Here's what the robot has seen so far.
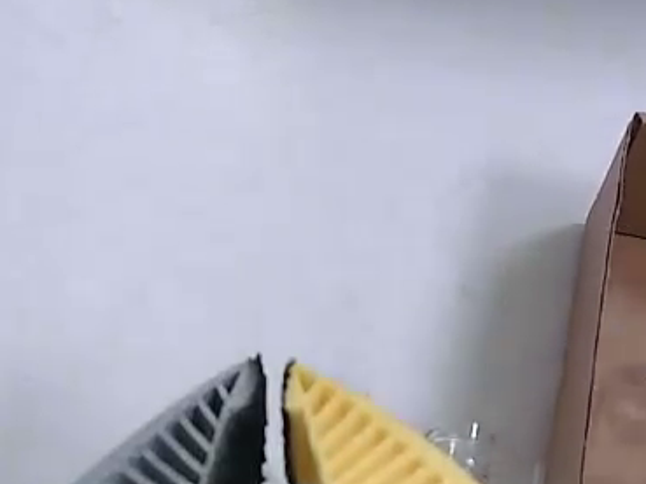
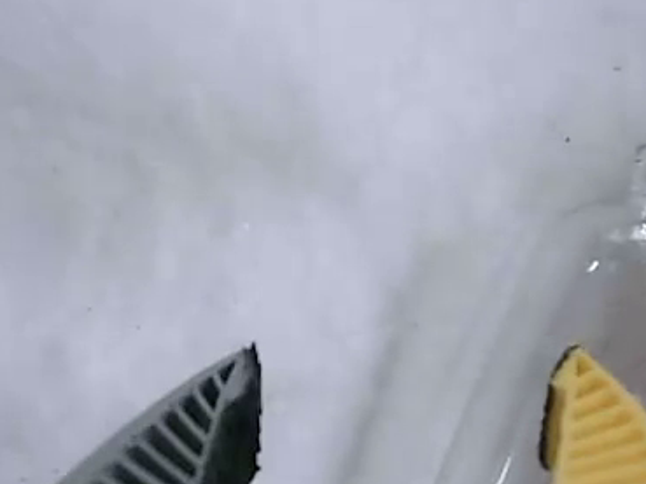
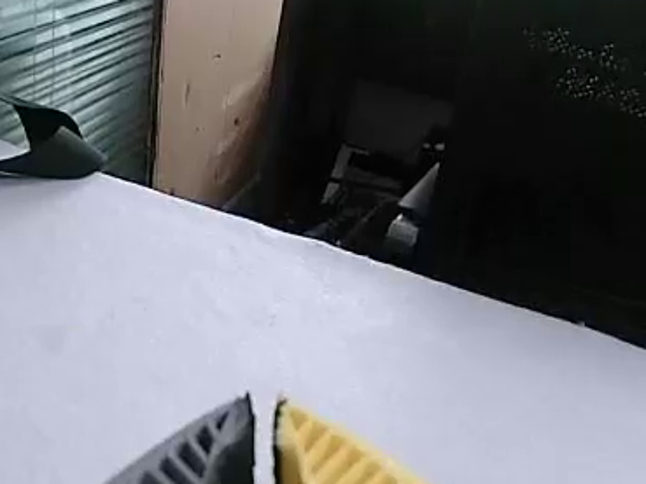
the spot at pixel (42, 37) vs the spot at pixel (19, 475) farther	The spot at pixel (42, 37)
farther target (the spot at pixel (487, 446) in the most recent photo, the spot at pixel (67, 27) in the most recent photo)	The spot at pixel (67, 27) in the most recent photo
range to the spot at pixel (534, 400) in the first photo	23.8 centimetres
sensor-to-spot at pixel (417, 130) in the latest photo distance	175.6 centimetres
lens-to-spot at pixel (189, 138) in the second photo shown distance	17.2 centimetres
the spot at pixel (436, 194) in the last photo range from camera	66.5 centimetres
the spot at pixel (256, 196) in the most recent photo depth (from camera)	161.3 centimetres
